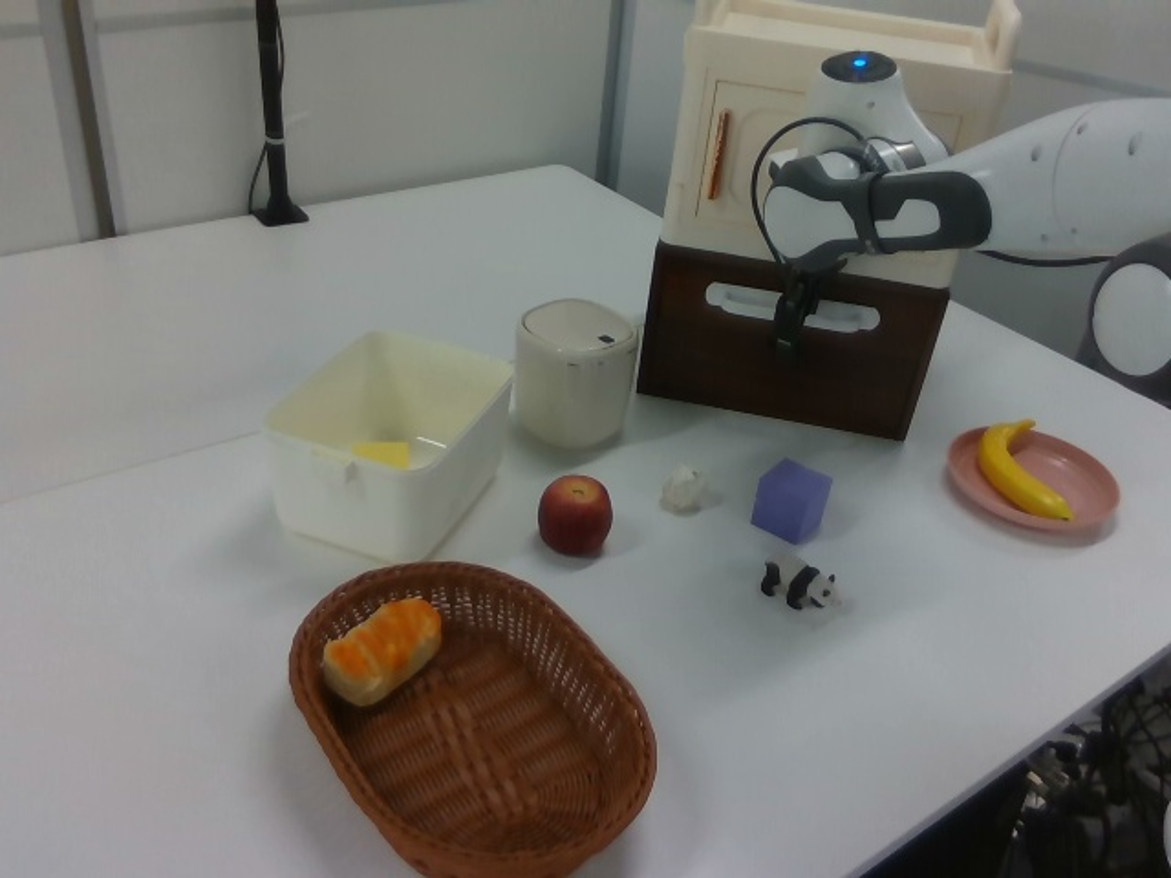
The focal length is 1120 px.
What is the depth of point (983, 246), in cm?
84.4
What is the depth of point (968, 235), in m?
0.835
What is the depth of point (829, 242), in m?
0.960
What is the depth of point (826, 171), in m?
0.971
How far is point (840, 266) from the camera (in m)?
1.181
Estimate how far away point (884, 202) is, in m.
0.888
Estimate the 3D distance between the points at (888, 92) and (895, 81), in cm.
1.5
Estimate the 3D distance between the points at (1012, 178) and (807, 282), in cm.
39.2
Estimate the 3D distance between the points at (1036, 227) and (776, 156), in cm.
41.8
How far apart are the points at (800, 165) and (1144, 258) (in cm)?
37.1
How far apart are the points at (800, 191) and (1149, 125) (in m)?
0.304
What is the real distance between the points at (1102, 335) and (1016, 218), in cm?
15.5
